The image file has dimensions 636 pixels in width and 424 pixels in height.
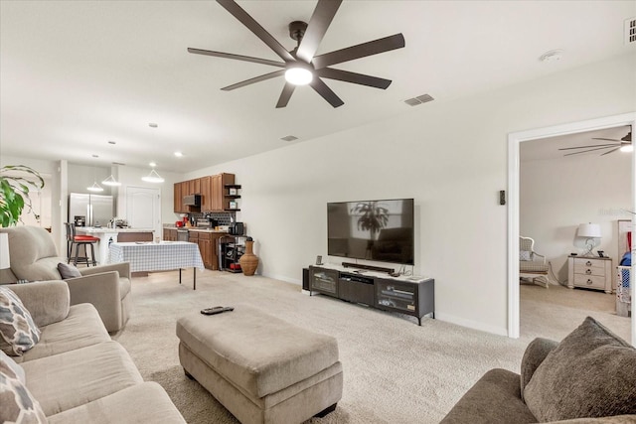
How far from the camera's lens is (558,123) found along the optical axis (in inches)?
116

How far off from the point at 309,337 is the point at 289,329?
0.19 metres

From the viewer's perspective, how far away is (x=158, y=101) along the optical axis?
3760mm

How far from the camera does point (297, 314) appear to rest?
12.7 ft

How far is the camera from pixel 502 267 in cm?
329

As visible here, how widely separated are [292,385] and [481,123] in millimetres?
3307

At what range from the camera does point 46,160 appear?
767cm

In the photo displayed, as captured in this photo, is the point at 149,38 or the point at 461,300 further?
the point at 461,300

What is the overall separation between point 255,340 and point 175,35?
2.36 m

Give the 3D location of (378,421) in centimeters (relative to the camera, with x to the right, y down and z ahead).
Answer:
(36, 125, 183)

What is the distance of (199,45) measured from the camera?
256 cm

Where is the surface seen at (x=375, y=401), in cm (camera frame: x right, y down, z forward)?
(38, 126, 203)

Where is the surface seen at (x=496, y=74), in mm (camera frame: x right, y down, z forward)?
(1745, -1342, 2998)

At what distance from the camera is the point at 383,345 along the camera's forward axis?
9.66ft

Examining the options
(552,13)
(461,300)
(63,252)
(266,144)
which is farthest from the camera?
(63,252)

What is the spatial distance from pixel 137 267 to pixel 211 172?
4472 millimetres

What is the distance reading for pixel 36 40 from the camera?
248 cm

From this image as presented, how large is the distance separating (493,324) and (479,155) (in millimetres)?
1868

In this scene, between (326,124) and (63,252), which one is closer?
(326,124)

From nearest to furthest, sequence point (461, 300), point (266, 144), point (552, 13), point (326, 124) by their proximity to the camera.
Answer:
point (552, 13) < point (461, 300) < point (326, 124) < point (266, 144)

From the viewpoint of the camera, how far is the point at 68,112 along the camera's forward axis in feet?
13.7

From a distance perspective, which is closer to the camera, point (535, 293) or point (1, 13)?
point (1, 13)

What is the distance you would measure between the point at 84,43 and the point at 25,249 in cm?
194
